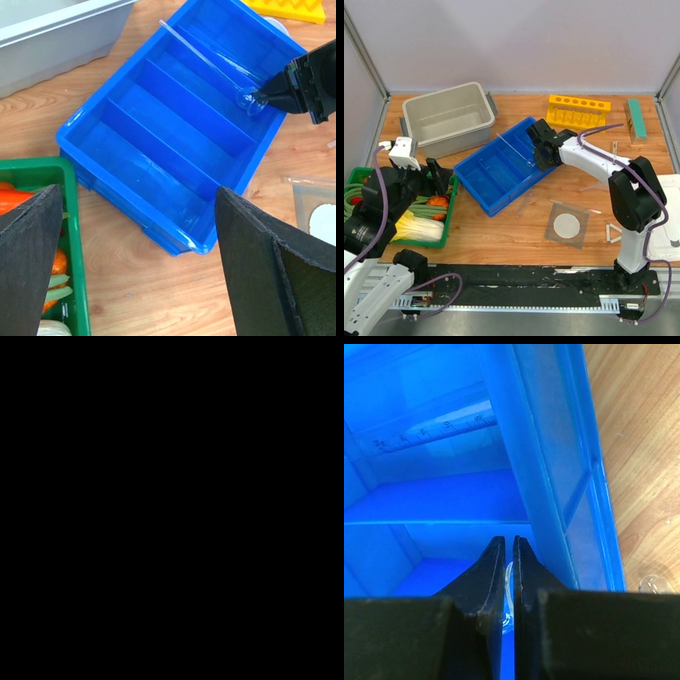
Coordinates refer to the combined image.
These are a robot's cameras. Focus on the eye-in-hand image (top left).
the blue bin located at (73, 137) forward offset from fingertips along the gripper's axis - 17.1 cm
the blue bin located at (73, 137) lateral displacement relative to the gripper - 7.5 cm left
